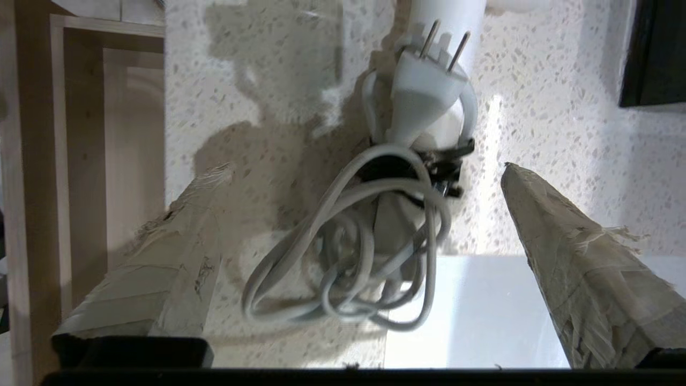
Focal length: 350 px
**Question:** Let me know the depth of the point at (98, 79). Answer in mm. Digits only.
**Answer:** 657

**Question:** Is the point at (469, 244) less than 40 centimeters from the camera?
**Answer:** Yes.

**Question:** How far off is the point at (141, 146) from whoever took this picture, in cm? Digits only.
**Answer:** 70.7

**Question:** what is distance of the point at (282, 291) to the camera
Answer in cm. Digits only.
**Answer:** 20.6

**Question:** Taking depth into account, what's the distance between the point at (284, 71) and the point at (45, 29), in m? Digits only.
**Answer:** 0.576

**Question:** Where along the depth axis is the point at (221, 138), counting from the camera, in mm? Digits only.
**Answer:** 204

